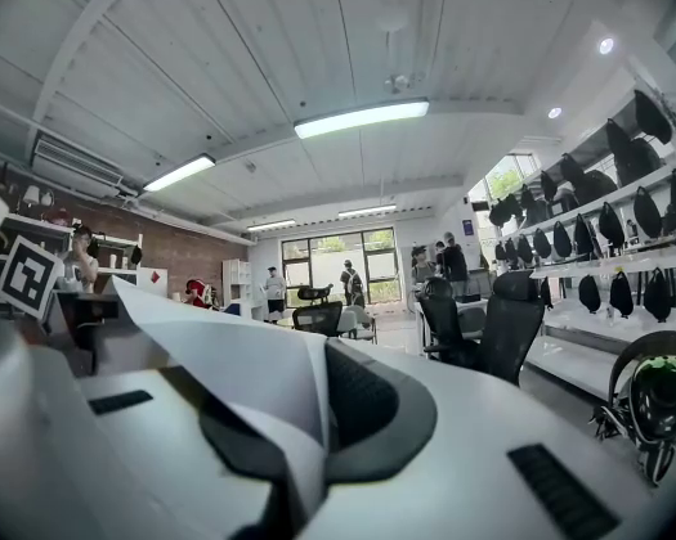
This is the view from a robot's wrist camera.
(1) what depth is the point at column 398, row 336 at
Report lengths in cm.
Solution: 355.4
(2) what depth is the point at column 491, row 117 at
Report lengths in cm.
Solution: 139.5
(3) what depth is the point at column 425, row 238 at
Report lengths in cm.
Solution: 462.4
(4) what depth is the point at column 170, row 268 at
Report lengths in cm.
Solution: 319.0
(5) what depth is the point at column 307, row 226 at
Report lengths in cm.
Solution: 476.3
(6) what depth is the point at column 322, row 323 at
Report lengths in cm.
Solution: 172.6
